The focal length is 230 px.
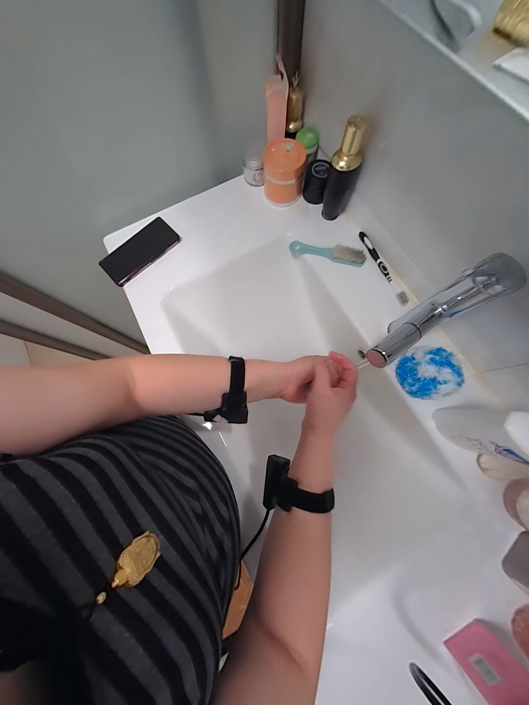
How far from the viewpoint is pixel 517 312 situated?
0.362 m

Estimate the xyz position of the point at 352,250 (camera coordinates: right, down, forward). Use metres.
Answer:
(0.183, -0.212, 0.468)

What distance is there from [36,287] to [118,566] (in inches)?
26.42

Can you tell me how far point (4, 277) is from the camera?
19.41 inches

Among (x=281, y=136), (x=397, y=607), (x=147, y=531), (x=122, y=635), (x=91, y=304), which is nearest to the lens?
(x=122, y=635)

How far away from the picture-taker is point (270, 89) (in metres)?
0.435

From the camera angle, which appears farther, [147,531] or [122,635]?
[147,531]

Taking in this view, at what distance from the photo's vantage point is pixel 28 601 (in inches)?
4.72

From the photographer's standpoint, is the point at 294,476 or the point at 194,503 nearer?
the point at 194,503

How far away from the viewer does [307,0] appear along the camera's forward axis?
36.2cm

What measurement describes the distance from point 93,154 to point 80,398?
0.672 meters

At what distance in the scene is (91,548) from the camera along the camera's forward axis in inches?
5.87

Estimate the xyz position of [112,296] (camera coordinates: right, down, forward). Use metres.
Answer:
(-0.422, -0.157, 0.628)

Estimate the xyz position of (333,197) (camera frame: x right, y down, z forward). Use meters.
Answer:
(0.144, -0.323, 0.471)

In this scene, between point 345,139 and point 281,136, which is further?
point 281,136

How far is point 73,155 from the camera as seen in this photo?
1.744 ft

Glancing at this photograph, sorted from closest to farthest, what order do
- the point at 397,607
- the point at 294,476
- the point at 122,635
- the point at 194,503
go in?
the point at 122,635, the point at 194,503, the point at 294,476, the point at 397,607

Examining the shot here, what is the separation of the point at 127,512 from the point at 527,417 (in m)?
0.428

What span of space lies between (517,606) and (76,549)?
0.579 meters

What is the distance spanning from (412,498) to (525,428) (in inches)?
9.56

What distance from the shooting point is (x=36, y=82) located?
0.379 meters

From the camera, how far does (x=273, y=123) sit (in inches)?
17.88

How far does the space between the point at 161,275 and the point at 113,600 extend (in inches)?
22.67
